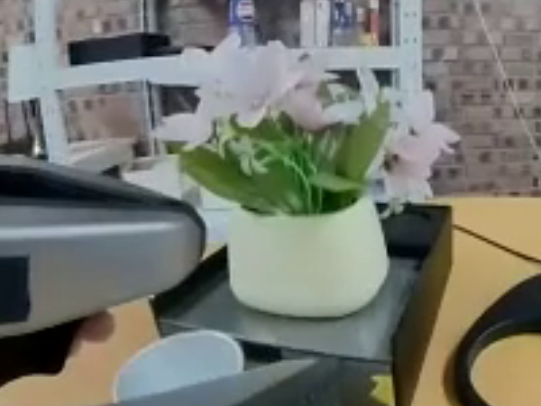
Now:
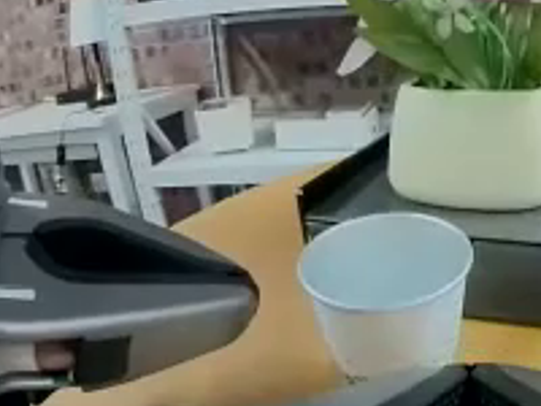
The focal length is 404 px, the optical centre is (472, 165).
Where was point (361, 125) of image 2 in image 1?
hidden
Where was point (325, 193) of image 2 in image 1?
[176, 299]
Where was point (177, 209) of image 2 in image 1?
hidden
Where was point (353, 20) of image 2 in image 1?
hidden
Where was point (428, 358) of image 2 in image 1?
out of view
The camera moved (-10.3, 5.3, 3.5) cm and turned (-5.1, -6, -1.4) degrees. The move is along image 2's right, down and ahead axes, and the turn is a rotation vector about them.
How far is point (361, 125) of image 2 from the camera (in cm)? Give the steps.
In image 1: hidden, so can't triangulate
Depth ≈ 102.8 cm
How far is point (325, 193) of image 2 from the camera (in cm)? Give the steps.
In image 1: (176, 299)
Lens distortion: too large to triangulate
Depth ≈ 27.4 cm
